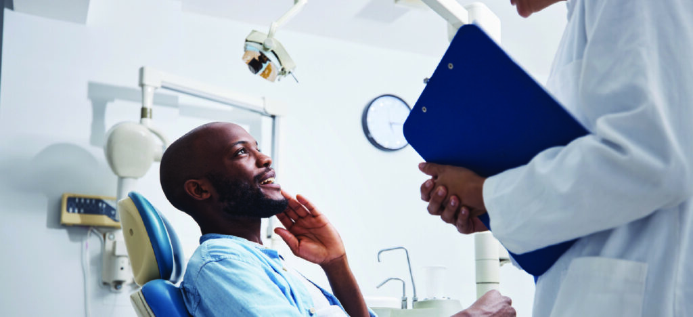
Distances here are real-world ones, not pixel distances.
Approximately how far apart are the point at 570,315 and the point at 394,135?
2605 millimetres

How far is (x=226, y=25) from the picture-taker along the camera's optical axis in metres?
2.97

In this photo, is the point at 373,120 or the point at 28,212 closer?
the point at 28,212

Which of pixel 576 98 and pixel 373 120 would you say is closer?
pixel 576 98

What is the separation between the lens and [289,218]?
4.91 feet

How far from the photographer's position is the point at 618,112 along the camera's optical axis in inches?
27.1

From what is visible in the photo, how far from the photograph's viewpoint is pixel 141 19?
2.67m

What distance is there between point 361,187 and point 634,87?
99.3 inches

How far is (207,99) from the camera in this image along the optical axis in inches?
104

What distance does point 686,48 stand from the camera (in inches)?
27.3

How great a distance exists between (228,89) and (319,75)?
603 millimetres

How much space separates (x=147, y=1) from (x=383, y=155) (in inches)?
54.1

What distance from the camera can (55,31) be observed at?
2520 mm

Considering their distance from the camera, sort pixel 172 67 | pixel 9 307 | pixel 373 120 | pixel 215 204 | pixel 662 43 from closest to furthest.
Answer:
pixel 662 43 < pixel 215 204 < pixel 9 307 < pixel 172 67 < pixel 373 120

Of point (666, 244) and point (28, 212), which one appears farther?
point (28, 212)

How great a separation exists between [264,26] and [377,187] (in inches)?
39.1

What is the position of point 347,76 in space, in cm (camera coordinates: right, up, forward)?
(1, 43, 326)

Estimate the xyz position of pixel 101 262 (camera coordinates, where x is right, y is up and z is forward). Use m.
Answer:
(-0.95, -0.40, 2.40)

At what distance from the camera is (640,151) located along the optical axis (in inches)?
25.7

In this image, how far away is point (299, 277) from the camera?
55.5 inches

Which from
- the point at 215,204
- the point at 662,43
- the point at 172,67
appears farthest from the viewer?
the point at 172,67

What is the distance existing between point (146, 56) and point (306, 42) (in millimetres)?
853

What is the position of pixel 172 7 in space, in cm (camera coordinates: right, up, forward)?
(-78, 67, 278)
